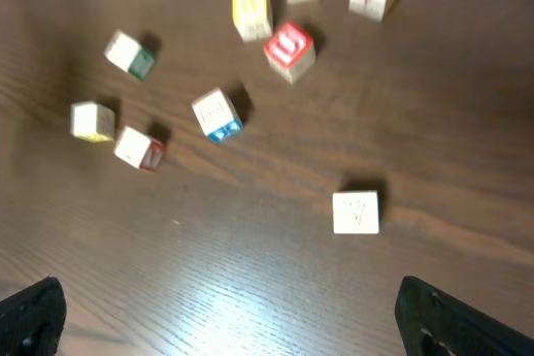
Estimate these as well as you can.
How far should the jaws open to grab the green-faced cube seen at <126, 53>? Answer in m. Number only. 0.029
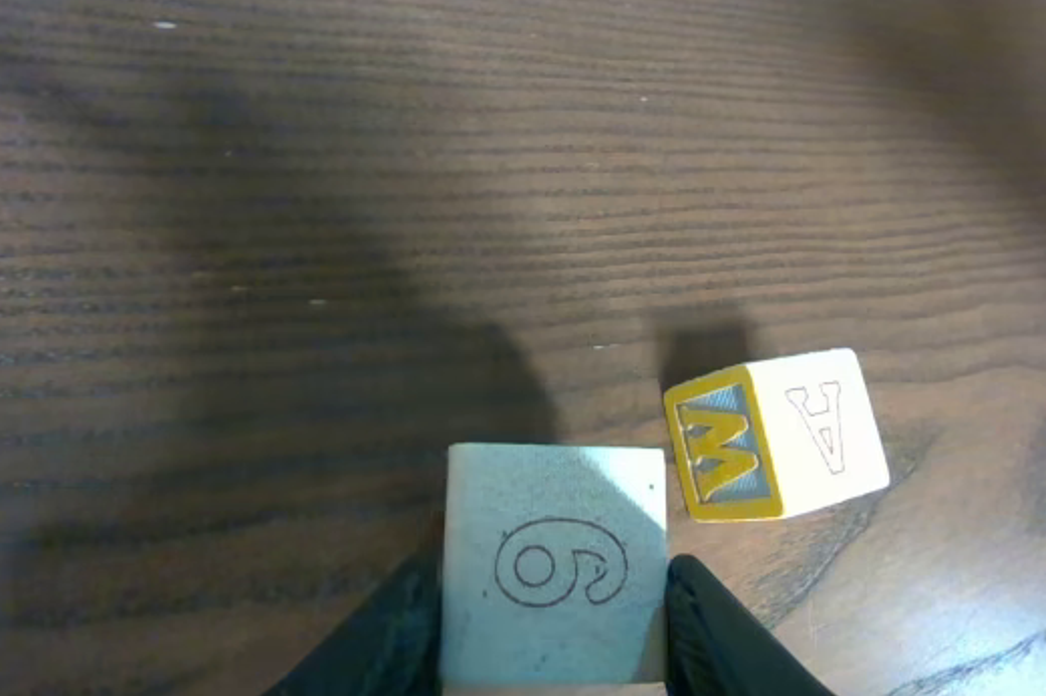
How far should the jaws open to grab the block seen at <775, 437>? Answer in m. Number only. 0.029
